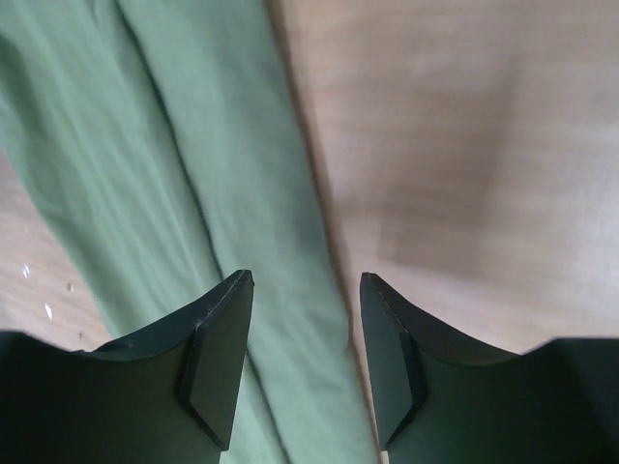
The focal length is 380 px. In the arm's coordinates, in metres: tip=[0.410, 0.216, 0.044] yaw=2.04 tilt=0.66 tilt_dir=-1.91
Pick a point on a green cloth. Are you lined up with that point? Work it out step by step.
Green cloth: at (151, 140)
Going straight down, the gripper lands at: (333, 250)
Offset right in the image ≈ -0.104 m
Offset up in the image ≈ 0.040 m
Image right, in the arm's axes = (cos(yaw), sin(yaw)) = (cos(2.04), sin(2.04)) = (-0.452, 0.892)
Image up, in the arm's axes = (-sin(yaw), cos(yaw)) = (-0.892, -0.452)
Move = offset right × image right + offset up × image up = -0.104 × (-0.452, 0.892) + 0.040 × (-0.892, -0.452) = (0.011, -0.111) m
New position = tip + move = (0.410, 0.216) + (0.011, -0.111) = (0.421, 0.105) m
Length of the move = √(0.011² + (-0.111)²) = 0.112 m
Lined up (within 0.02 m)? 0.112 ≥ 0.02, so no
